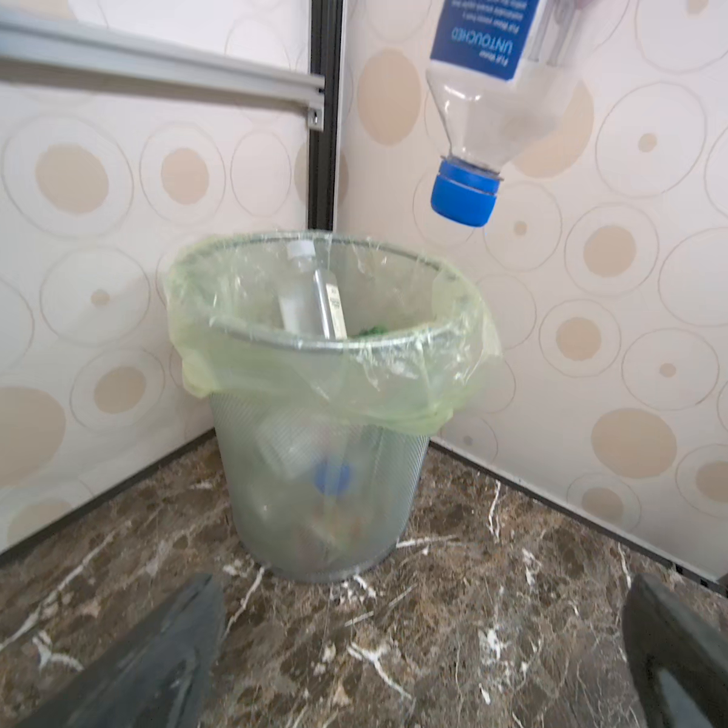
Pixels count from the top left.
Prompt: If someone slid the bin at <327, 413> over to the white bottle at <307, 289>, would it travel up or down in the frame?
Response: up

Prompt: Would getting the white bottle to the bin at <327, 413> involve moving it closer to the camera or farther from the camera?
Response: closer

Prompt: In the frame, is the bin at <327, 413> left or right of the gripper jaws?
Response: left

